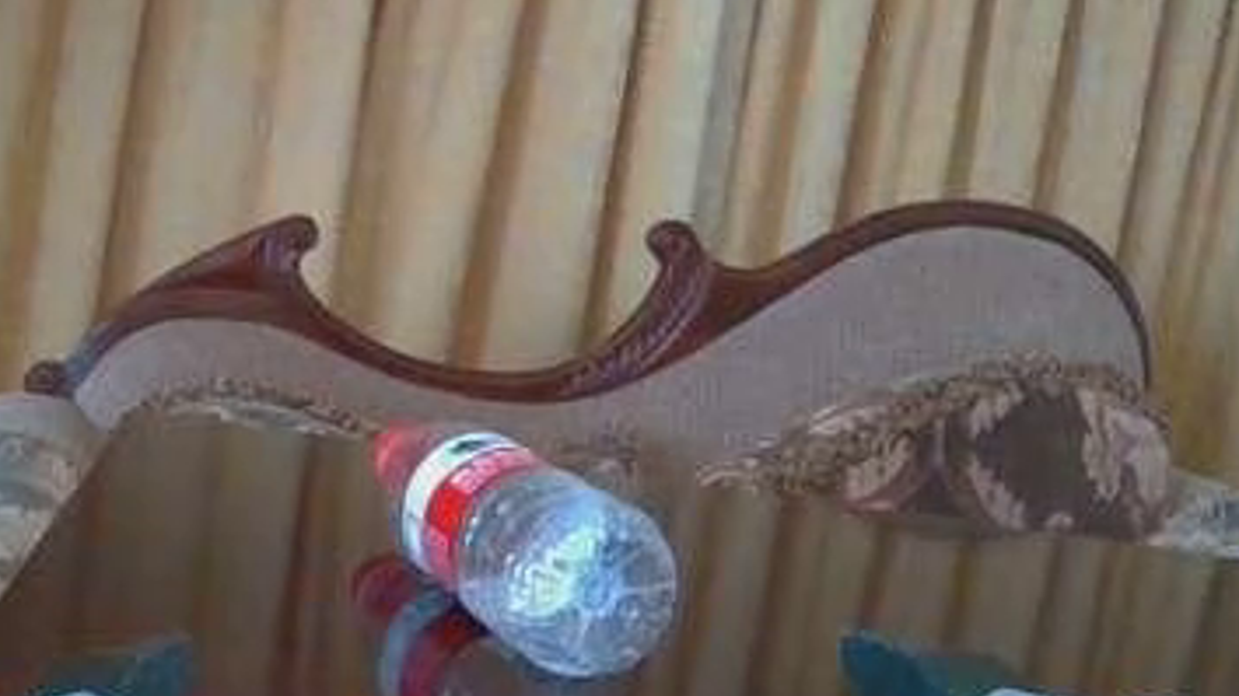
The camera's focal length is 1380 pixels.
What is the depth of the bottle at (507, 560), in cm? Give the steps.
Actual size ≈ 6.3 cm
Edges: (473, 621), (560, 469)
Apparent size = √((560 − 473)² + (621 − 469)²) = 175 px
Distance = focal length × actual size ÷ apparent size = 1380 × 6.3 ÷ 175 = 49.7 cm
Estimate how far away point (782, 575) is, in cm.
66.4
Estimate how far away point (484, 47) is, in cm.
250.9
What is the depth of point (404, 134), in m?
2.538
